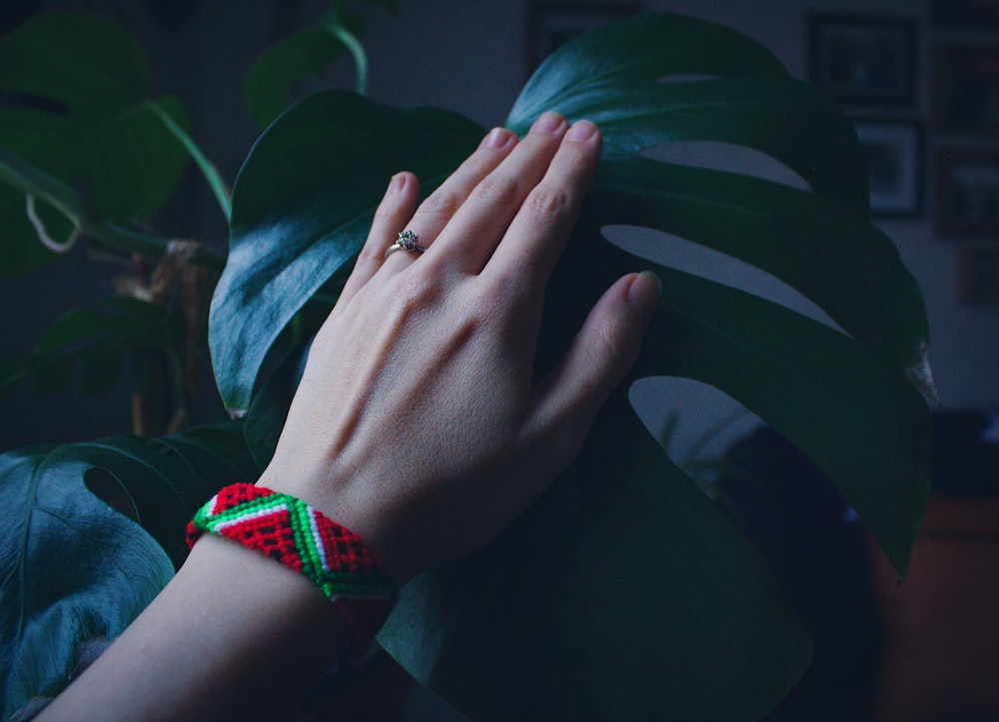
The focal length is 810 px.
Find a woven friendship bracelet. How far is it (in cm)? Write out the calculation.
Position in the image: (305, 550)
Edge pixels: (217, 494), (391, 608)
Size in the image = √((391 - 217)² + (608 - 494)²) = 208 px
True size ≈ 7.7 cm
Distance = focal length · true size / size in the image = 810 · 7.7 / 208 = 30.0 cm
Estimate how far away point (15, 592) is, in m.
0.326
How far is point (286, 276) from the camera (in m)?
0.366
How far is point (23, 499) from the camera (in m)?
0.350
